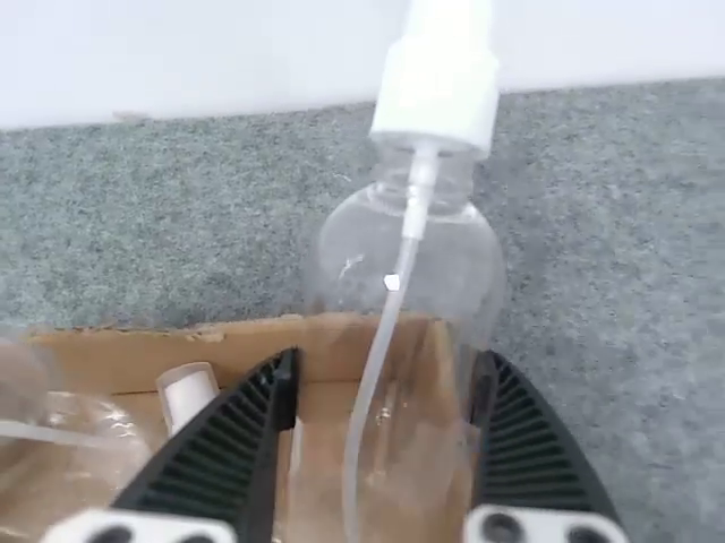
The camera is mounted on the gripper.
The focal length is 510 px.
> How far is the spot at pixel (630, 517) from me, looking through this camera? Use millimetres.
204
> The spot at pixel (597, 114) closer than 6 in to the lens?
no
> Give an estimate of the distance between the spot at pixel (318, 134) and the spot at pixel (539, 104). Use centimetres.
14
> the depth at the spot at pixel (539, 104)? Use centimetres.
32
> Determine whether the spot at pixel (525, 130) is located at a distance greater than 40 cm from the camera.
no
